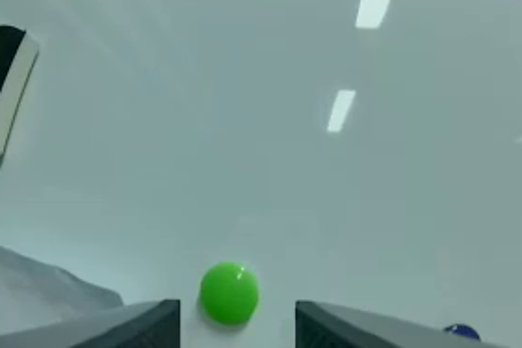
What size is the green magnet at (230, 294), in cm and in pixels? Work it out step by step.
Physical span ≈ 2.9 cm
Endpoints: (199, 294), (259, 294)
Span in pixels = 259 - 199 = 60 px
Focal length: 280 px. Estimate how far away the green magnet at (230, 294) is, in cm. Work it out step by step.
Distance from the camera = focal length × physical span / span in pixels = 280 × 2.9 / 60 = 13.5 cm
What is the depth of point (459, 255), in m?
0.113
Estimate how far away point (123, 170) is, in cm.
16.7
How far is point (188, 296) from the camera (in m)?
0.139
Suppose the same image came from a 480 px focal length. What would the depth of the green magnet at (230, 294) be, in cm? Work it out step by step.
Distance from the camera = focal length × physical span / span in pixels = 480 × 2.9 / 60 = 23.2 cm
